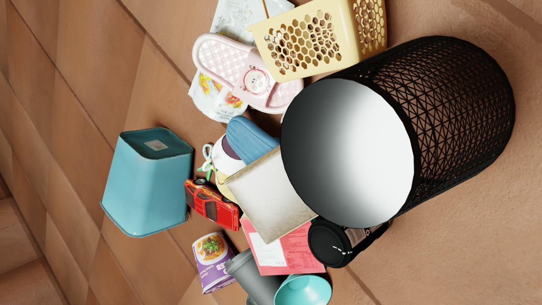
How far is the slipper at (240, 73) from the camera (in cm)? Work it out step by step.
Edges: (196, 39), (290, 103)
True size parallel to the image plane ≈ 20.6 cm
Size in the image = √((290 - 196)² + (103 - 39)²) = 114 px
Focal length ≈ 390 px
Depth = focal length · true size / size in the image = 390 · 20.6 / 114 = 70.5 cm
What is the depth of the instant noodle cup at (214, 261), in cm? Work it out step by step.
Edges: (209, 233), (221, 288)
True size parallel to the image plane ≈ 14.2 cm
Size in the image = √((221 - 209)² + (288 - 233)²) = 56 px
Depth = focal length · true size / size in the image = 390 · 14.2 / 56 = 98.9 cm
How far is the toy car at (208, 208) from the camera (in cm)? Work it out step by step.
Edges: (184, 183), (239, 228)
True size parallel to the image plane ≈ 17.9 cm
Size in the image = √((239 - 184)² + (228 - 183)²) = 71 px
Depth = focal length · true size / size in the image = 390 · 17.9 / 71 = 98.3 cm
